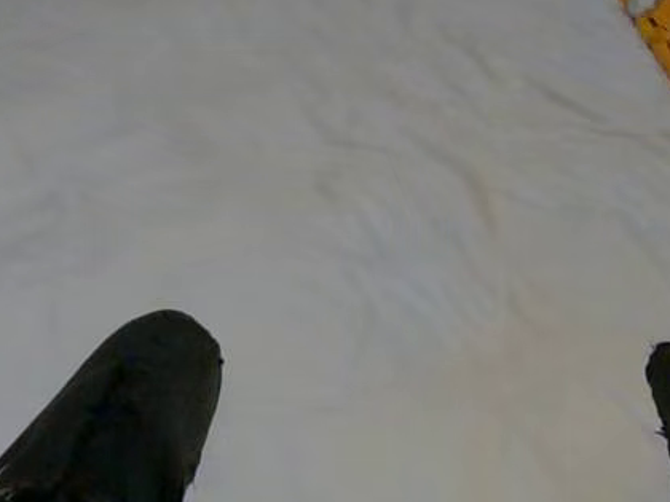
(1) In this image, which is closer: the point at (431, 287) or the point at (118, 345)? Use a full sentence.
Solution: Of the point at (431, 287) and the point at (118, 345), the camera is closer to the point at (118, 345).
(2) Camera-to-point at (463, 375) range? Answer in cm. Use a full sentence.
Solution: From the lens, the point at (463, 375) is about 33.4cm away.
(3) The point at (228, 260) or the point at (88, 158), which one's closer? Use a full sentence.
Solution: The point at (88, 158) and the point at (228, 260) differ in depth, and the closer of them is the point at (228, 260).
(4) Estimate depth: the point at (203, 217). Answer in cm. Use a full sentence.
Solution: The depth of the point at (203, 217) is 42.2cm.
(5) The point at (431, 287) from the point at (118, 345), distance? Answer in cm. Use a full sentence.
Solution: The estimated distance from the point at (118, 345) to the point at (431, 287) is 31.3cm.
